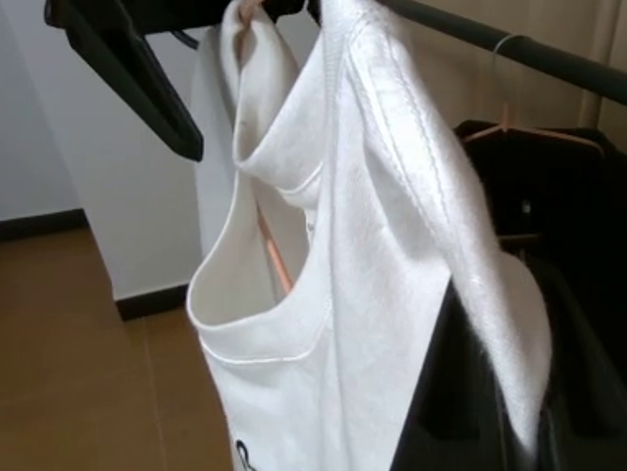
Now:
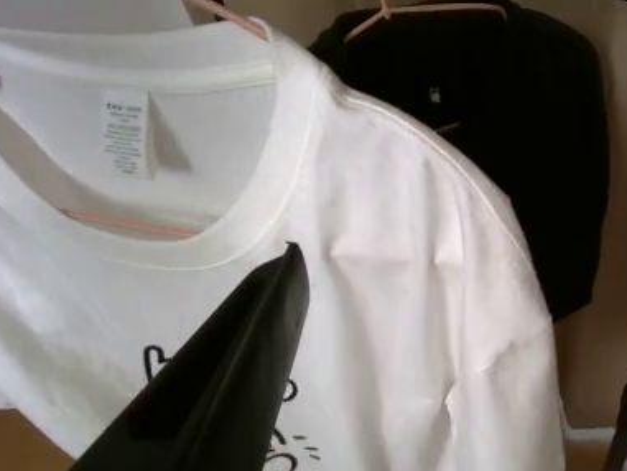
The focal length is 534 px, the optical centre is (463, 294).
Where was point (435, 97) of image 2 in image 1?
[526, 209]
